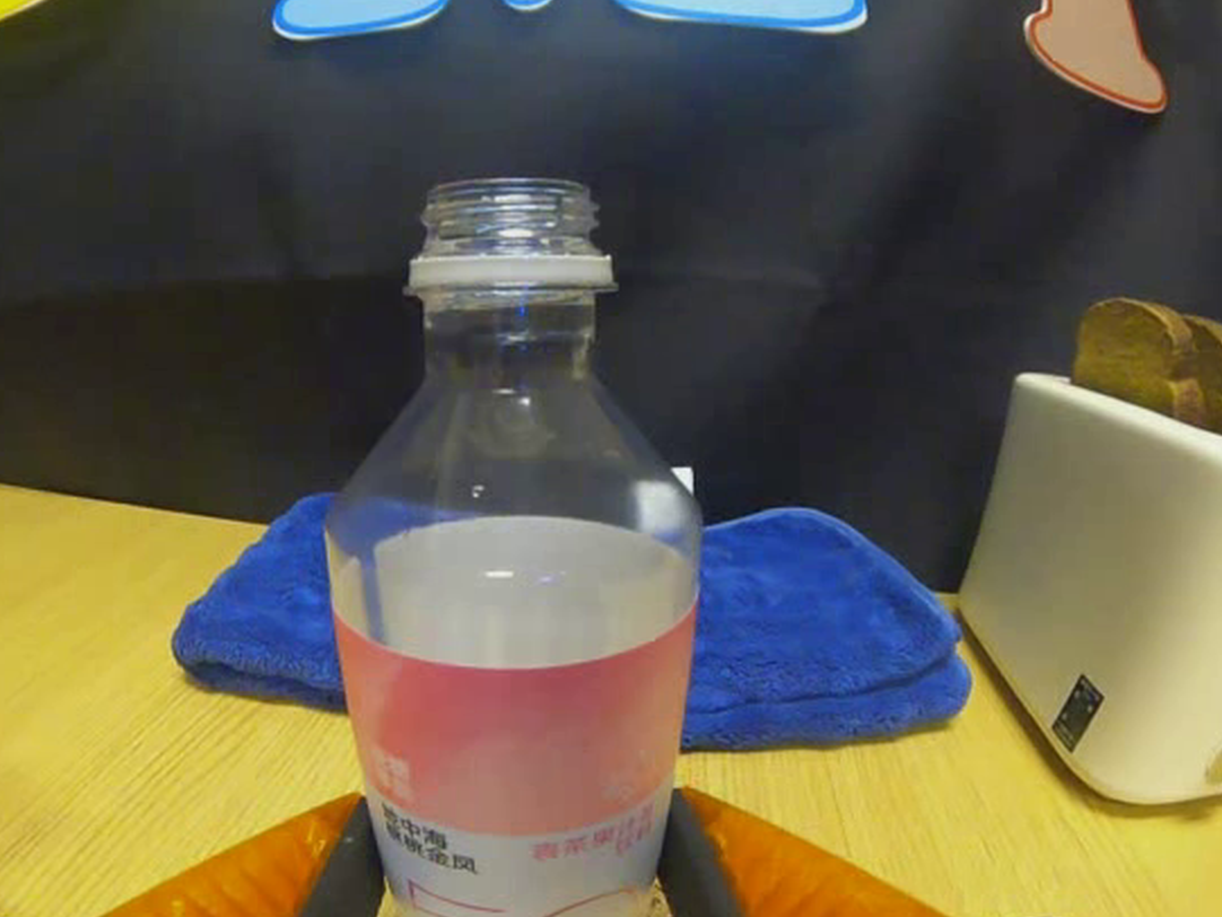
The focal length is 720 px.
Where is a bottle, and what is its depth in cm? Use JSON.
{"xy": [516, 520], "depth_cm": 8.7}
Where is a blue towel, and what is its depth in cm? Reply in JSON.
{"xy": [827, 640], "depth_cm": 27.6}
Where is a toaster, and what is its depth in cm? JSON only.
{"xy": [1116, 565], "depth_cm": 20.3}
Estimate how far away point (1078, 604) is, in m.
0.228
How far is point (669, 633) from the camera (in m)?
0.094
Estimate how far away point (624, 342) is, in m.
0.392
